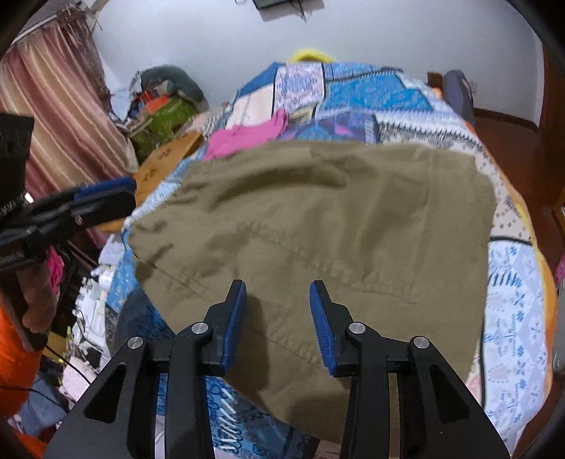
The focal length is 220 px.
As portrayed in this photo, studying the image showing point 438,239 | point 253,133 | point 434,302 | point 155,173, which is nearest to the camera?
point 434,302

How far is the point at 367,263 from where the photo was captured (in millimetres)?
145

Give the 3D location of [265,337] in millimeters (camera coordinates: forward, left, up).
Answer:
(119, 6, -61)

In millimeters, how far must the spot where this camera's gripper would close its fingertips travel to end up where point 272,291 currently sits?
9

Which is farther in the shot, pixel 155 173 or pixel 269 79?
pixel 155 173

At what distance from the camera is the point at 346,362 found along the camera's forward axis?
63mm

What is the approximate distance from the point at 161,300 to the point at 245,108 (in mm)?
692

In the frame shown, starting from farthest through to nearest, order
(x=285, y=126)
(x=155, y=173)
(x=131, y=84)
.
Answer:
(x=131, y=84)
(x=155, y=173)
(x=285, y=126)

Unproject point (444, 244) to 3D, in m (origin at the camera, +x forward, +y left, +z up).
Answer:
(0.139, -0.137, -0.009)

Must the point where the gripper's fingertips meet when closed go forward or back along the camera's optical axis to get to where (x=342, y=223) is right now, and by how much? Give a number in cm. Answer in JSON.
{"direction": "forward", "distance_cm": 2.9}

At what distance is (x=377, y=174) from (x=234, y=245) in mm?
131

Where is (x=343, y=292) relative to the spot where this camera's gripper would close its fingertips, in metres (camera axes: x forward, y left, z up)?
(0.007, -0.044, -0.002)

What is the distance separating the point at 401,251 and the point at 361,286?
44mm

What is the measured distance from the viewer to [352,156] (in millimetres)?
173

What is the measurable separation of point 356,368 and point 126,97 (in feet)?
7.375

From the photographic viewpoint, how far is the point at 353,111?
34.6 centimetres

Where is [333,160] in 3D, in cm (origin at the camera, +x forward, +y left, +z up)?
(17.6, -4.9, 6.3)

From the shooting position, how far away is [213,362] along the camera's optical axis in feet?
0.207

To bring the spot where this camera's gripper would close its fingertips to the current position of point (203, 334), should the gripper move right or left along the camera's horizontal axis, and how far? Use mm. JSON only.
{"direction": "left", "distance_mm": 28}

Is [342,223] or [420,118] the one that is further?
[420,118]

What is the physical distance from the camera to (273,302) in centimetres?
13.3

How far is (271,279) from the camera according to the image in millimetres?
142

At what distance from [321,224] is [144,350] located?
13.8 cm

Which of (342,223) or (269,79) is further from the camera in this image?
(269,79)

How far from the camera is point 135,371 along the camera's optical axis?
5.0cm

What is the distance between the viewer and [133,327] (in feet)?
0.563

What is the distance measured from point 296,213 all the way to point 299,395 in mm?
126
